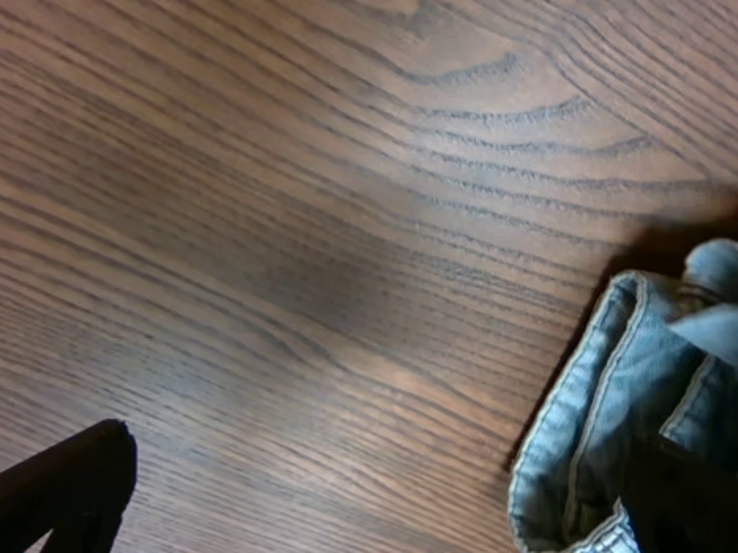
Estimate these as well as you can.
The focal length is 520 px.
### Distance of the denim seen at 726,361 from the gripper fingertips?
175 millimeters

